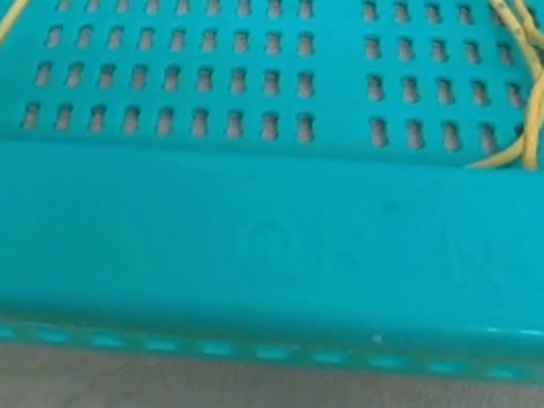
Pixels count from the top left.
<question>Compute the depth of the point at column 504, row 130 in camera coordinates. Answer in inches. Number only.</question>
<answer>8.0</answer>
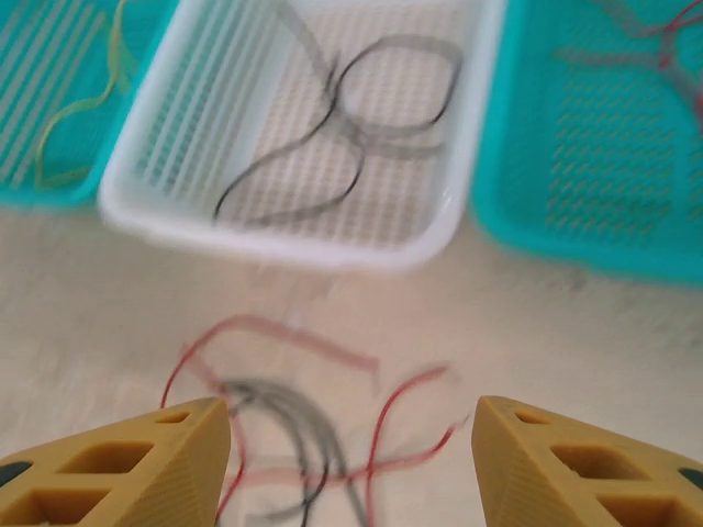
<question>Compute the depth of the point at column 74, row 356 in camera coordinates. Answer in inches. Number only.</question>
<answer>16.1</answer>
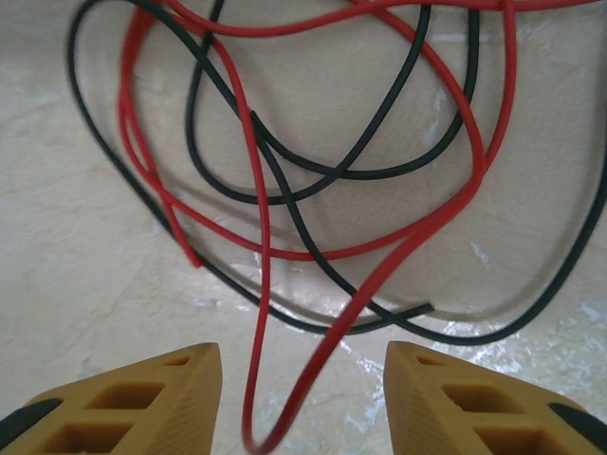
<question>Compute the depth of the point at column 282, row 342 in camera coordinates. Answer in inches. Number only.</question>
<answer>6.0</answer>
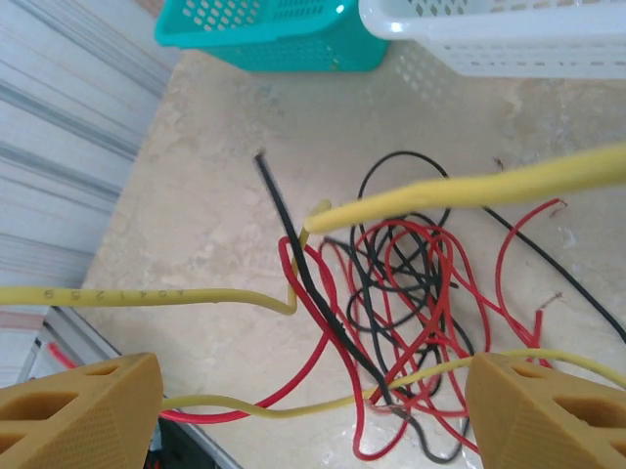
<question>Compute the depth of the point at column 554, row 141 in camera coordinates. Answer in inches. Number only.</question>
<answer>10.4</answer>
